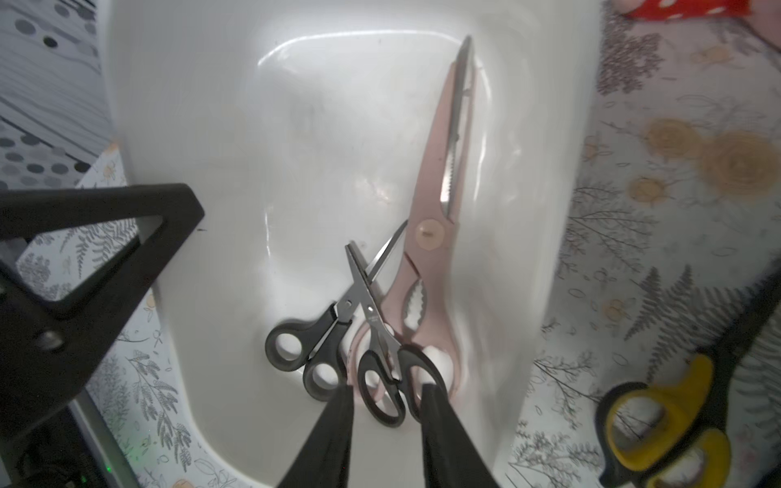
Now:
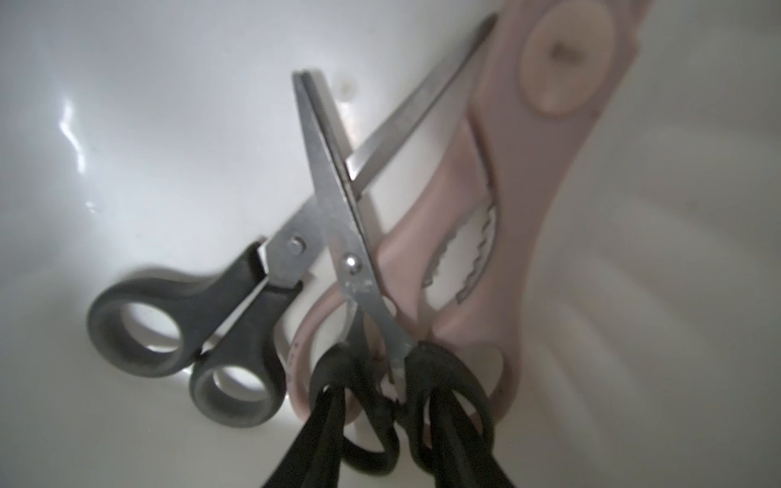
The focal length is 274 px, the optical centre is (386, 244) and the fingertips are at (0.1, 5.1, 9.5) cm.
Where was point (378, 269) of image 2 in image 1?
[381, 310]
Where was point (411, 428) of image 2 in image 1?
[406, 393]
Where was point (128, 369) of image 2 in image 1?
[279, 368]
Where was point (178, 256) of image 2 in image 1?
[300, 313]
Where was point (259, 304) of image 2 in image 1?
[334, 330]
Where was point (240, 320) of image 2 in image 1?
[326, 340]
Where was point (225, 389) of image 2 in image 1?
[320, 383]
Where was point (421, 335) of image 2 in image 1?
[405, 342]
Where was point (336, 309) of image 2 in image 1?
[366, 332]
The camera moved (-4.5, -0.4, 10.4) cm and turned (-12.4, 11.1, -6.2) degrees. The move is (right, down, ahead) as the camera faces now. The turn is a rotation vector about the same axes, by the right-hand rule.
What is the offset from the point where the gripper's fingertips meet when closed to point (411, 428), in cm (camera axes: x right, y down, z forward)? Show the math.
Match in image 1: (406, 393)
Lens distortion: small
Corrected for the turn = (406, 393) rotated by (12.4, -11.1, 6.2) degrees = (341, 323)
Shift in y = 323 - 428 = -105 px
Pixels from centre = 323 - 244 = 79 px
Depth = (focal length * move down - pixels from centre * move ahead) / shift = (274 * (-0.4) - 79 * 10.4) / (-105) = (-109.6 - 821.6) / (-105) = -931.2 / (-105) = 8.9 cm
Right of the camera ~ 0.8 cm
Down from the camera ~ 5.6 cm
Offset = (right, down, depth) - fingertips = (0.8, 5.6, 8.9) - (0.1, 5.1, 9.5) = (0.7, 0.5, -0.6) cm
Would closing now pinch that exact spot? yes
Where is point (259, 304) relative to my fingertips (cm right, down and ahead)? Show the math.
Match in image 1: (334, 330)
Lens distortion: small, but non-square pixels can throw off triangulation
Depth ~ 8.7 cm
Right of the camera = (x - centre x) * depth / focal length = (259 - 386) * 8.7 / 274 = -4.0 cm
Down from the camera = (y - centre y) * depth / focal length = (304 - 244) * 8.7 / 274 = 1.9 cm
Offset = (right, down, depth) - fingertips = (-4.0, 1.9, 8.7) - (0.1, 5.1, 9.5) = (-4.1, -3.2, -0.8) cm
Would closing now pinch that exact spot? no
